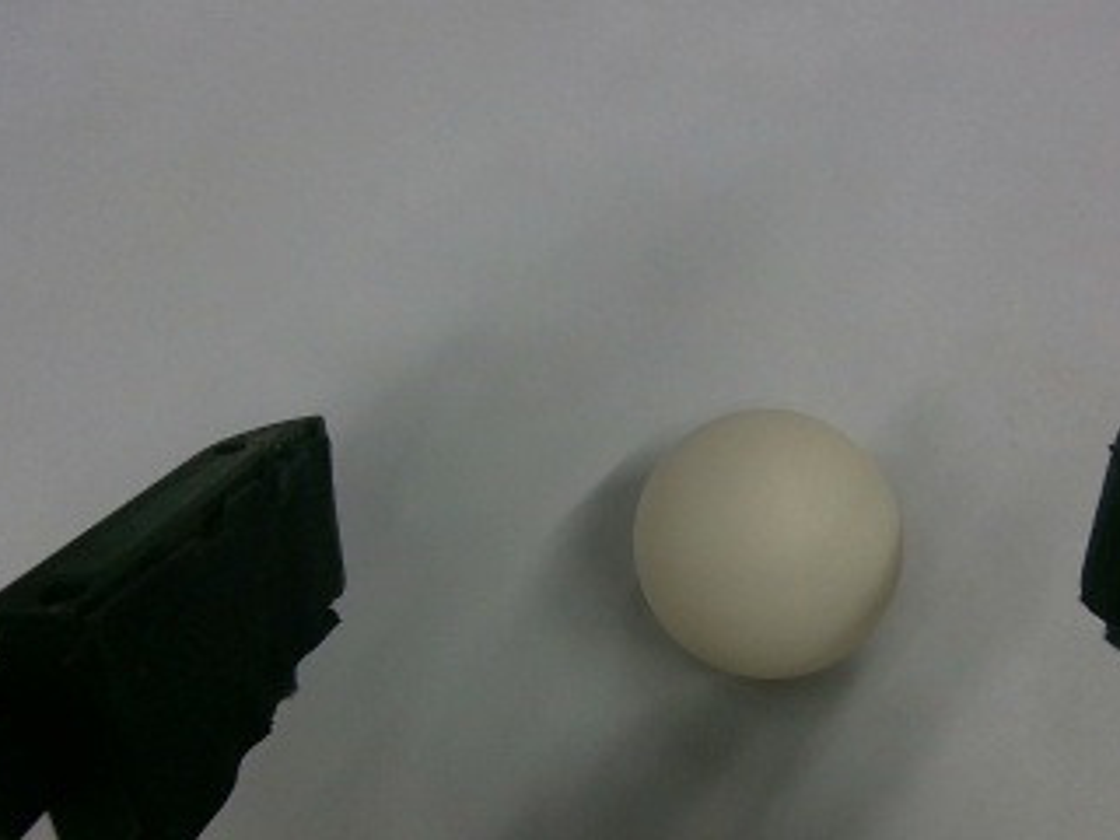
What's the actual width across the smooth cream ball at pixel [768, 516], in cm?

3.8 cm.

